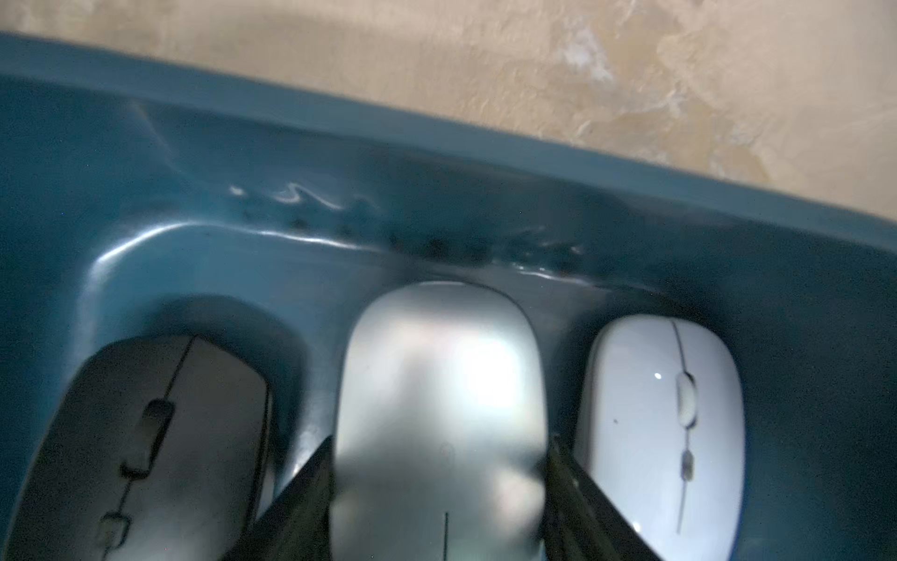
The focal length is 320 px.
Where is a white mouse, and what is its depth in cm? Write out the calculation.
Position in the image: (665, 413)
Opposite edges: (576, 432), (745, 444)
Span in pixels = sqrt((745 - 576)^2 + (444 - 432)^2) = 169 px
Physical span ≈ 5.6 cm
Distance from the camera = focal length * physical span / span in pixels = 320 * 5.6 / 169 = 10.6 cm
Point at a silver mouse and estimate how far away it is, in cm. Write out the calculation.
Position in the image: (437, 378)
Opposite edges: (337, 421), (547, 421)
Span in pixels = 547 - 337 = 210 px
Physical span ≈ 5.6 cm
Distance from the camera = focal length * physical span / span in pixels = 320 * 5.6 / 210 = 8.5 cm
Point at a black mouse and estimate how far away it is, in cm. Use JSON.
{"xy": [145, 437], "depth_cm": 8.2}
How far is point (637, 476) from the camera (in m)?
0.098
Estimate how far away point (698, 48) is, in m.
0.125
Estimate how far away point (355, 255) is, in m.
0.109
